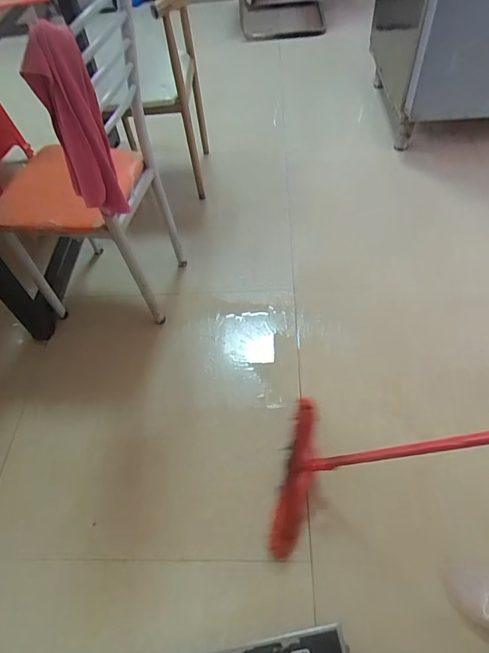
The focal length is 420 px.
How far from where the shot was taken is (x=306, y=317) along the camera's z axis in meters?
1.353

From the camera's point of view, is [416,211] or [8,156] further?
[8,156]

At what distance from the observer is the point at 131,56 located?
40.25 inches

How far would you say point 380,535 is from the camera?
0.960m

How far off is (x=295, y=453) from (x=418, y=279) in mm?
858

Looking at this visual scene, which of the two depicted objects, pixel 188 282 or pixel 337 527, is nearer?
pixel 337 527

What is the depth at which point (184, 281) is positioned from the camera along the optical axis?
1.477 m

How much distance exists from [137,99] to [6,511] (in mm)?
1124

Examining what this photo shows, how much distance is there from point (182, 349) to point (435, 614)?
0.893 m

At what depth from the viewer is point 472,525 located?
976 millimetres

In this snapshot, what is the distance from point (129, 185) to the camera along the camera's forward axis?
3.737 ft

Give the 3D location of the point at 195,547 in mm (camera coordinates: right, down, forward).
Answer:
(-114, 514, 982)

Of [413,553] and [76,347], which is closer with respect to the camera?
[413,553]

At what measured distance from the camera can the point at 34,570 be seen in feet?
3.207

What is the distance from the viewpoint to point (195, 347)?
4.288 feet

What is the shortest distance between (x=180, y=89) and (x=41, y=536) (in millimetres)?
1428

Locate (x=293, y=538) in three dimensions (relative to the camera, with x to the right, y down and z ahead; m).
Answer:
(0.111, 0.484, 0.960)

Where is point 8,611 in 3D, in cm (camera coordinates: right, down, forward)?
(-51.9, 62.6, 92.6)

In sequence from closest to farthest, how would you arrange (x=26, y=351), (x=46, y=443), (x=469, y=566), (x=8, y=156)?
(x=469, y=566) → (x=46, y=443) → (x=26, y=351) → (x=8, y=156)

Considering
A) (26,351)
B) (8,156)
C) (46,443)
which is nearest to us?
(46,443)

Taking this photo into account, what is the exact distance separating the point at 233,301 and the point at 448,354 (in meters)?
0.725

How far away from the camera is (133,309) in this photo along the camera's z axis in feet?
4.680

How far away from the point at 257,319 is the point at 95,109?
770mm
